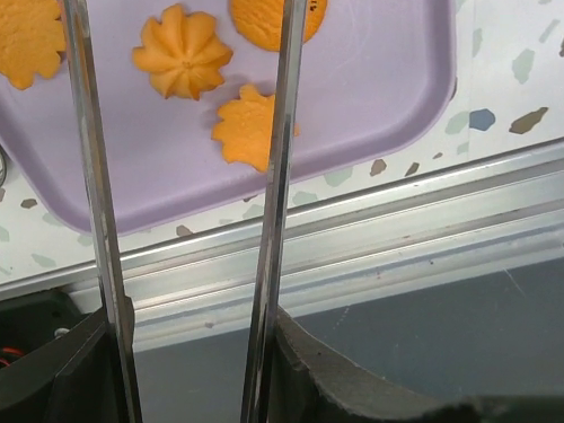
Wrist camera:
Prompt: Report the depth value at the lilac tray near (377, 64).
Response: Looks like 21.2 centimetres.

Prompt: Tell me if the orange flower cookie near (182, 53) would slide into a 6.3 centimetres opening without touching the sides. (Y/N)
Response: Y

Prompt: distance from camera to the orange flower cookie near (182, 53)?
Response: About 19.6 centimetres from the camera.

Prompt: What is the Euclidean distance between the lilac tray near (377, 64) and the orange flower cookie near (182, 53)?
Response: Around 9.5 centimetres, point to point.

